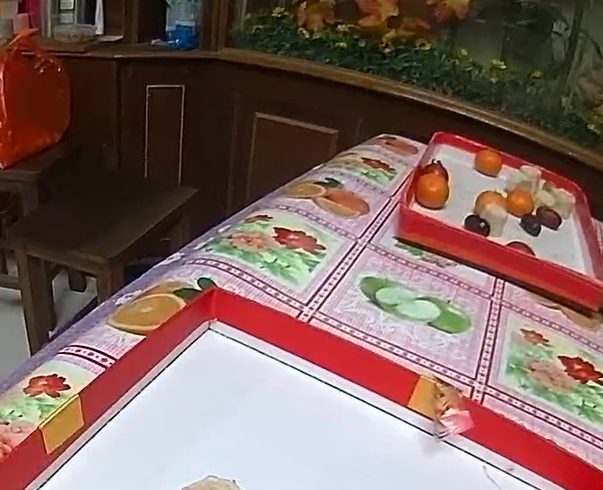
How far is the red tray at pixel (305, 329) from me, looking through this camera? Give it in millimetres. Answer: 277 millimetres
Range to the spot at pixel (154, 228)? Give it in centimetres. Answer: 105.1 centimetres
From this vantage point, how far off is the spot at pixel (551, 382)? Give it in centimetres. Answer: 33.0 centimetres
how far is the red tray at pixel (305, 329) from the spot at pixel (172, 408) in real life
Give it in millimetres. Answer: 78 millimetres
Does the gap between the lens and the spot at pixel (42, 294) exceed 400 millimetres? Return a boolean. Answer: true
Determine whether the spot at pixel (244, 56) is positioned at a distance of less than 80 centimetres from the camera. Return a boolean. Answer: false
